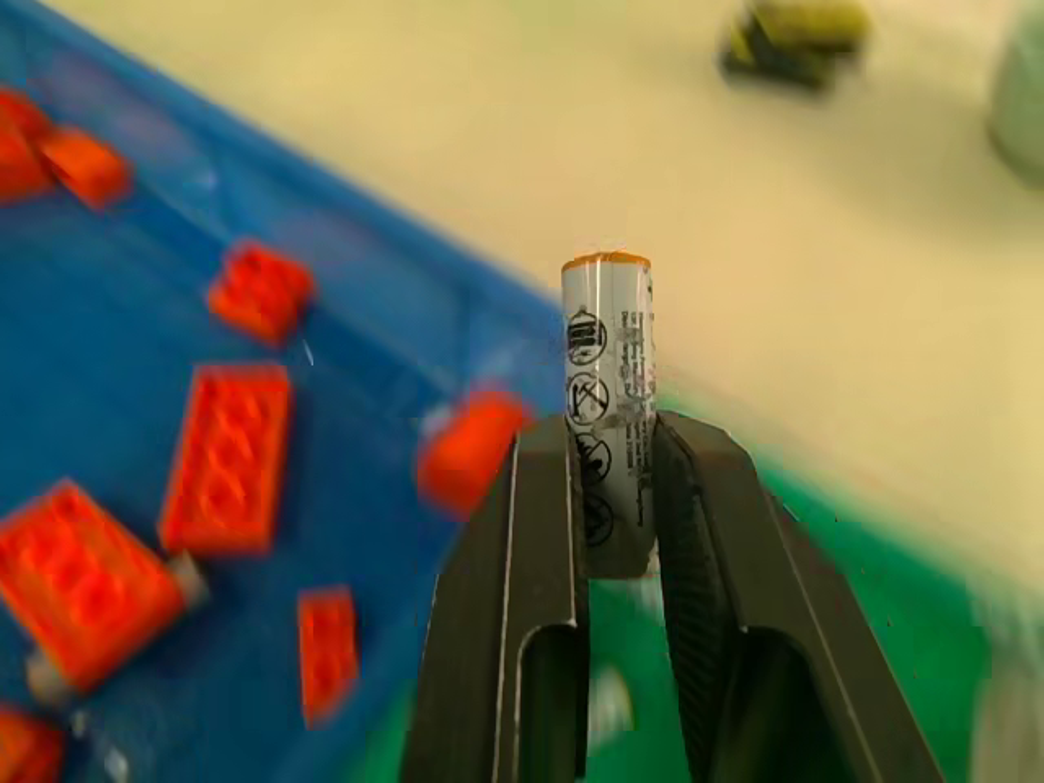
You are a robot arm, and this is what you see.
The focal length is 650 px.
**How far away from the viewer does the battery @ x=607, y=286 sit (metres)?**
0.093 metres.

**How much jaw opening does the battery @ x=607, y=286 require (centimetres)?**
1.3 centimetres.

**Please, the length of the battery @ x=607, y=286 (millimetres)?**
46 millimetres.

